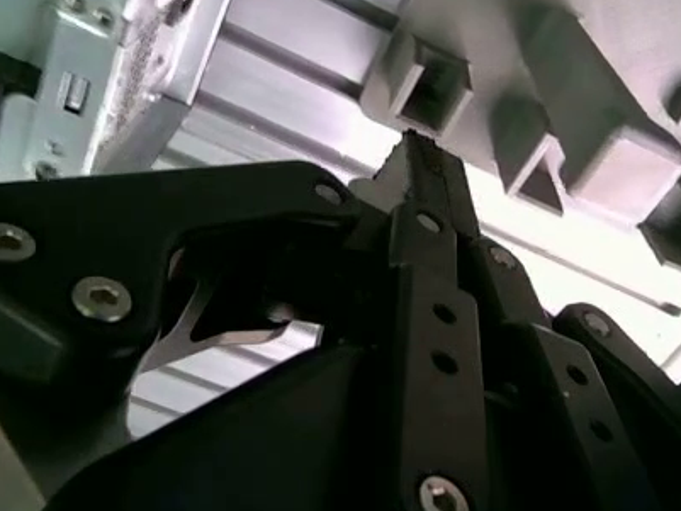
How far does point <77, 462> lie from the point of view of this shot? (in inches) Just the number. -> 2.9
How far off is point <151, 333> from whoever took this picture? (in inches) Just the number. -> 3.1
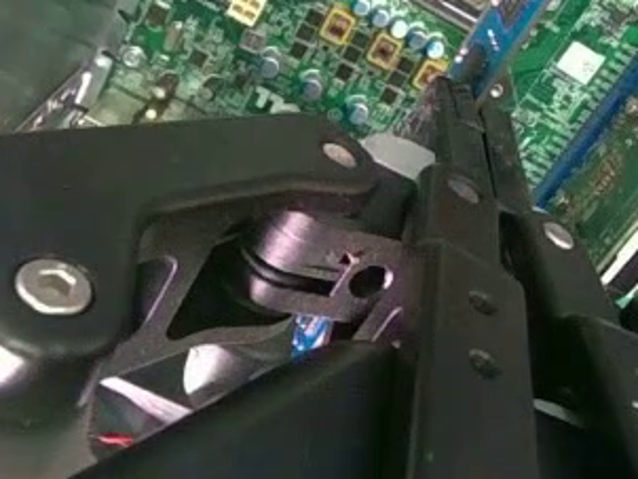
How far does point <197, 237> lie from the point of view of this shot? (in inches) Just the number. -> 4.0
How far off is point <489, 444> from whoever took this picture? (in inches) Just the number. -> 3.0
